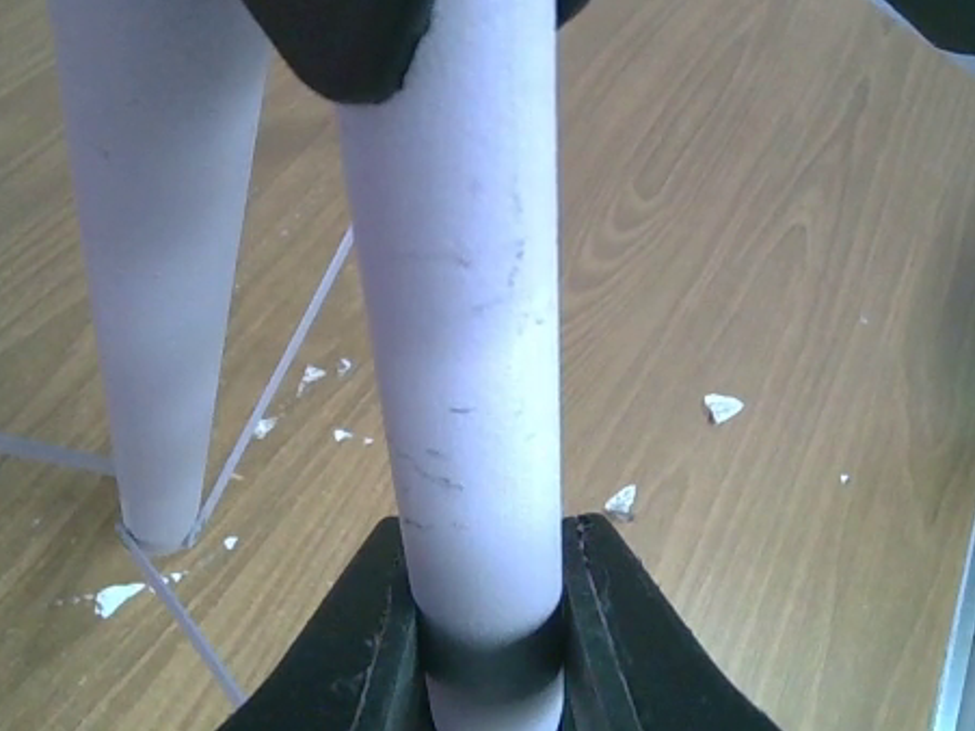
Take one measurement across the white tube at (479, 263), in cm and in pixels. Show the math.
Actual span ≈ 1.3 cm
Edges: (359, 265), (556, 263)
Span in the image = √((556 − 359)² + (265 − 263)²) = 197 px
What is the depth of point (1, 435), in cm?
25.7
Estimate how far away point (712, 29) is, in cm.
47.1
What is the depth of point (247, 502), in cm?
27.1
